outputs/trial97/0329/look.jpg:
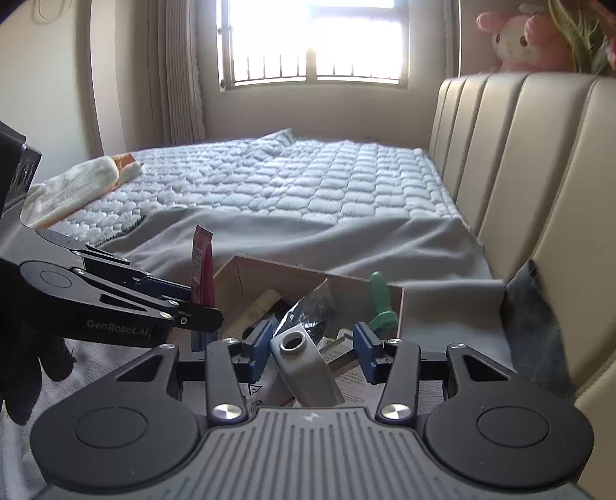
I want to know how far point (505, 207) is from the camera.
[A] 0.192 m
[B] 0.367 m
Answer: B
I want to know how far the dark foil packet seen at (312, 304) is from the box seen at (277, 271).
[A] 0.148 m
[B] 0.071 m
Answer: B
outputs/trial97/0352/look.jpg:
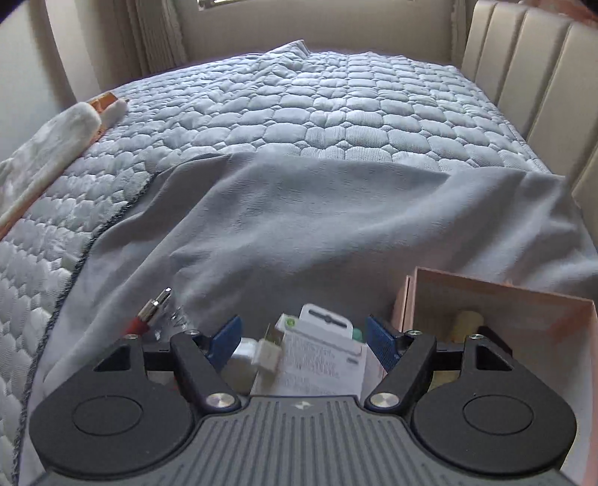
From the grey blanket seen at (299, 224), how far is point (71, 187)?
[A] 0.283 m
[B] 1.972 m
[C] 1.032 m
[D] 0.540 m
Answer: D
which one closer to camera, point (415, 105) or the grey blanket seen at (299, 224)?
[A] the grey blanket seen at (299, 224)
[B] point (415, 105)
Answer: A
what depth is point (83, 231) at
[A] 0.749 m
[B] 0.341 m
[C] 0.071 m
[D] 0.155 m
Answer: B
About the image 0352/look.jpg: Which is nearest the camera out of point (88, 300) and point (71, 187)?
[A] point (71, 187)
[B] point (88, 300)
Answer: B
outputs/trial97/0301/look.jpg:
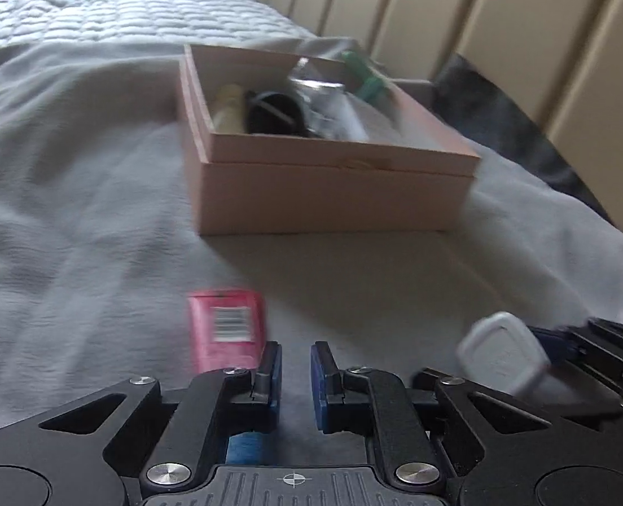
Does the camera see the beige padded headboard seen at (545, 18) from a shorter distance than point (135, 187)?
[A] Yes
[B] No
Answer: B
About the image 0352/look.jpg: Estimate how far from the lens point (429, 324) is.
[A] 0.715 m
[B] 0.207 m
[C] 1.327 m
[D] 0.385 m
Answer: B
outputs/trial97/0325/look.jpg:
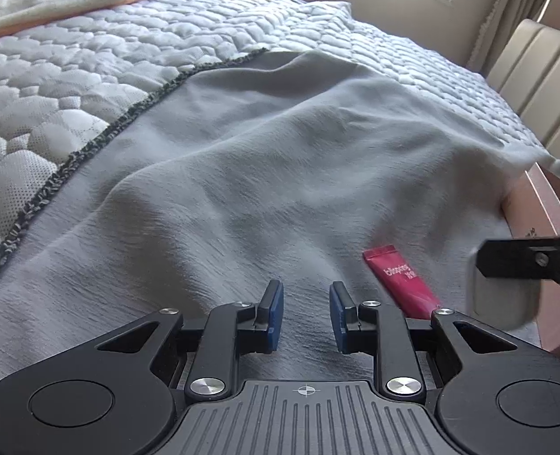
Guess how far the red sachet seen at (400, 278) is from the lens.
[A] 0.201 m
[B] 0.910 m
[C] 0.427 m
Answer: A
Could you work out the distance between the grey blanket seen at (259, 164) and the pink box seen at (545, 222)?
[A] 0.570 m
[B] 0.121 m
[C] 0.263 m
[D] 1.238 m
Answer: C
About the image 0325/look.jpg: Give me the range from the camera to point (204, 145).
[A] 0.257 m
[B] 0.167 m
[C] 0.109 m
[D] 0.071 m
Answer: A
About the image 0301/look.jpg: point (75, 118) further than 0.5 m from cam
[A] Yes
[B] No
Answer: B
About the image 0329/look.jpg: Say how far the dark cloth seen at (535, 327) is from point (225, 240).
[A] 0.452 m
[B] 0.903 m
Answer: A
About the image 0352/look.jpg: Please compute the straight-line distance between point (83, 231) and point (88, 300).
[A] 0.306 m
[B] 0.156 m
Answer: B
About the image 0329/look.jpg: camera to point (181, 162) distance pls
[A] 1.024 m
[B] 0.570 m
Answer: A
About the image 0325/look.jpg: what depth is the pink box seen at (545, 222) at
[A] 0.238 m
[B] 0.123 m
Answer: A
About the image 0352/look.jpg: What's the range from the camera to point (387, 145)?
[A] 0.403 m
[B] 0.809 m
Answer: A
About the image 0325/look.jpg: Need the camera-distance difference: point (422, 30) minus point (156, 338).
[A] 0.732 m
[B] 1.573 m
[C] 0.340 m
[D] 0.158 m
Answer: B
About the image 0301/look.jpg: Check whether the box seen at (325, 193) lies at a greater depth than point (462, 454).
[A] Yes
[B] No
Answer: A
